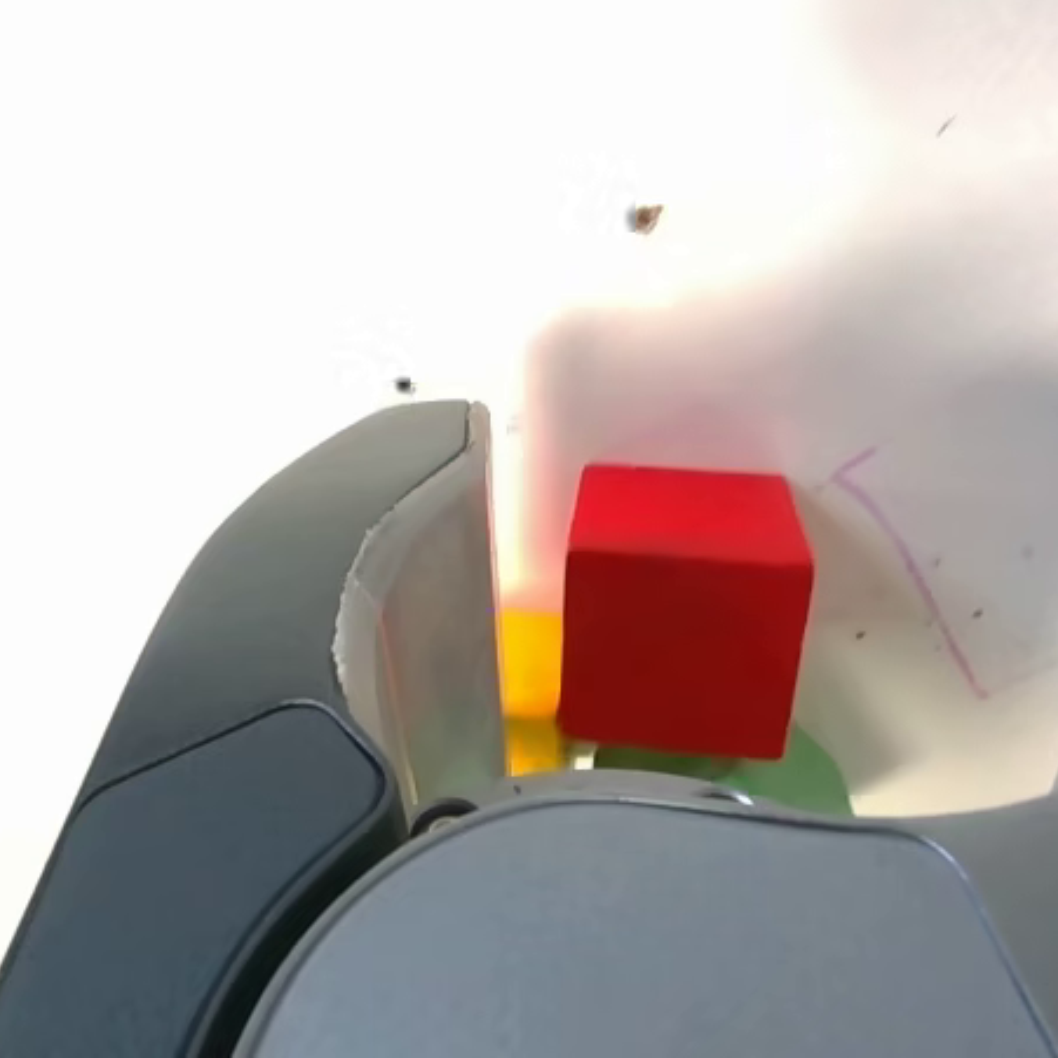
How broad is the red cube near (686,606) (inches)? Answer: 1.6 inches.
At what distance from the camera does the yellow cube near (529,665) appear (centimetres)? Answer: 19.5 centimetres.
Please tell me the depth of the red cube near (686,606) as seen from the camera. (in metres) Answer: 0.154 metres.
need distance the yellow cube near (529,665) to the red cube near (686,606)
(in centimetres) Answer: 5.1 centimetres.
